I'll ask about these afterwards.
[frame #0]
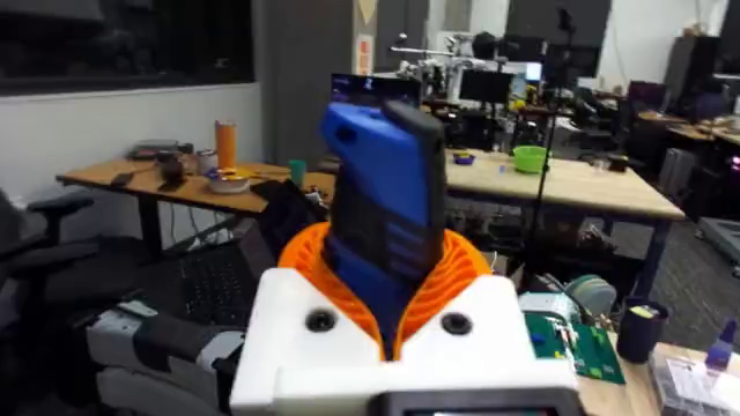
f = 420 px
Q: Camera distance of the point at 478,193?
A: About 2.22 m.
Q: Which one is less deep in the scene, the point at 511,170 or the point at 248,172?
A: The point at 248,172.
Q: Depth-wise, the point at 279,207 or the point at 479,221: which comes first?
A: The point at 279,207.
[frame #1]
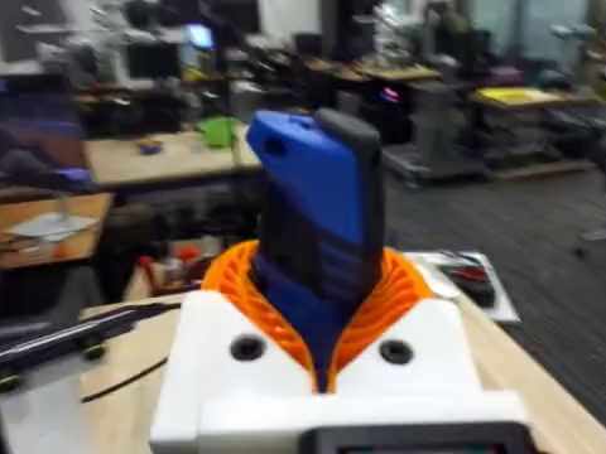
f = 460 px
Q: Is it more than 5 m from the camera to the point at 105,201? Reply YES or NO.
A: NO.
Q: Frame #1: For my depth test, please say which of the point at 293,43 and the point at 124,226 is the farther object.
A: The point at 293,43.
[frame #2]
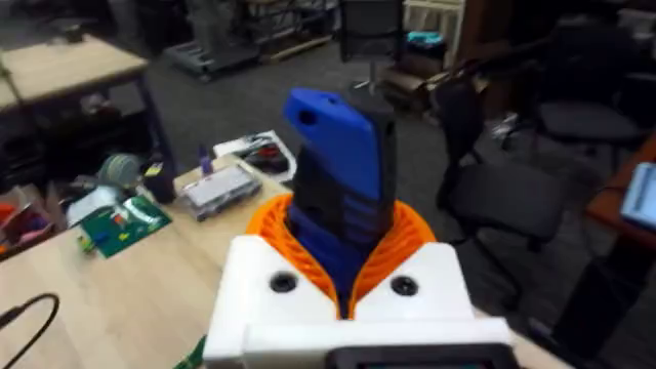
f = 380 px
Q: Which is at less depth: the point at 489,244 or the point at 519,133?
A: The point at 489,244.
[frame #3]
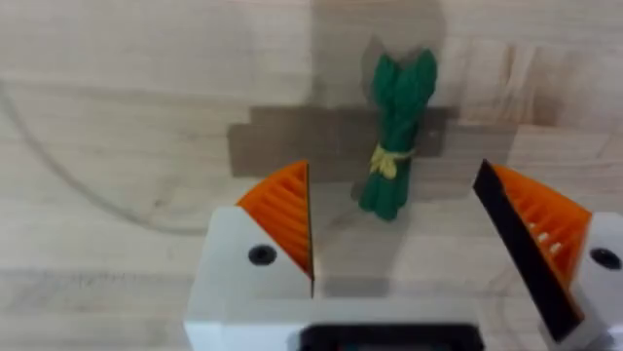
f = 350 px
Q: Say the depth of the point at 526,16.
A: About 0.15 m.
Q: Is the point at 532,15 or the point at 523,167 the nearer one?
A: The point at 532,15.
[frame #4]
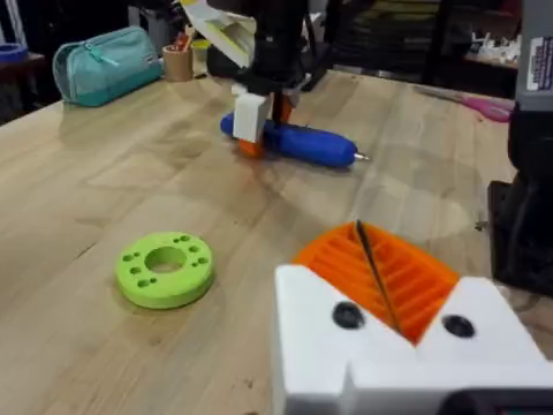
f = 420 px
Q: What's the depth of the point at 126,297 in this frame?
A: About 0.37 m.
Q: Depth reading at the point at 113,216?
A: About 0.47 m.
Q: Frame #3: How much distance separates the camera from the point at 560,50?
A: About 0.16 m.
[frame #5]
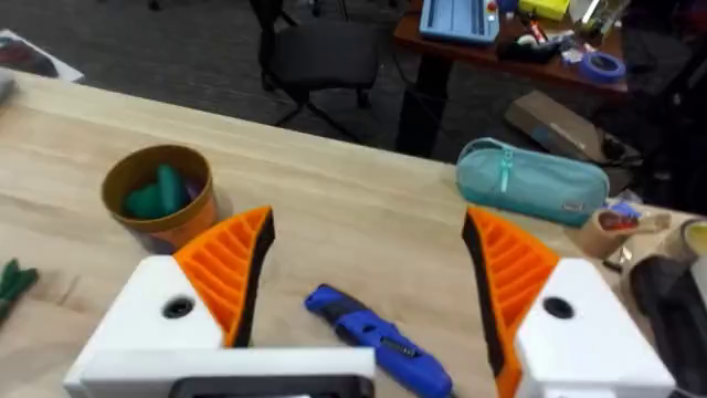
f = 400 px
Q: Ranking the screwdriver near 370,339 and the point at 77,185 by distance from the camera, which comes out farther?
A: The point at 77,185.
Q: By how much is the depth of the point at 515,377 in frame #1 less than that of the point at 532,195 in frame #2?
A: 0.87 m.
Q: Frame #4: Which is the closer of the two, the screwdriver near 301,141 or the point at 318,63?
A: The screwdriver near 301,141.
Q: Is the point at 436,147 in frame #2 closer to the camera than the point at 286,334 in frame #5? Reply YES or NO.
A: NO.
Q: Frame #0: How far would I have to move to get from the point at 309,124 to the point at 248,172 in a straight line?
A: About 1.49 m.
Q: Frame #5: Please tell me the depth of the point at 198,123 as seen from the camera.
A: About 0.77 m.
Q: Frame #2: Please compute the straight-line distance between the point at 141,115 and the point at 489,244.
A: About 2.07 m.
